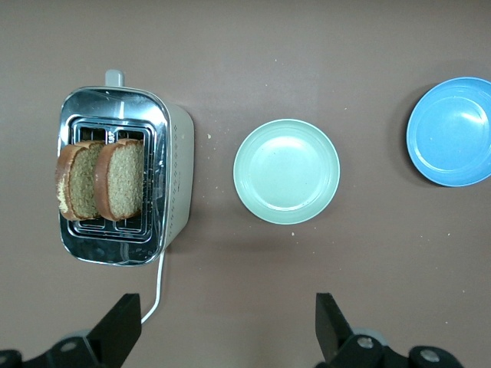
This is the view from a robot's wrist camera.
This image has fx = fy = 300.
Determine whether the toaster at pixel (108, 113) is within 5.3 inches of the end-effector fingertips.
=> no
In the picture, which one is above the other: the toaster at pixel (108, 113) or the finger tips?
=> the toaster at pixel (108, 113)
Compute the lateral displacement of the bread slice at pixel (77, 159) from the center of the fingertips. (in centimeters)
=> left by 20.2
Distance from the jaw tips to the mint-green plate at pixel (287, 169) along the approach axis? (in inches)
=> 16.4
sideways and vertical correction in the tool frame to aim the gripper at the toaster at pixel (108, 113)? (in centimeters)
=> left by 17.4, then up by 14.0
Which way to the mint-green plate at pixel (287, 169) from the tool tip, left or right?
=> right
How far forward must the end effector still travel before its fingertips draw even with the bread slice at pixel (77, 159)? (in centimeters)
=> 21.1
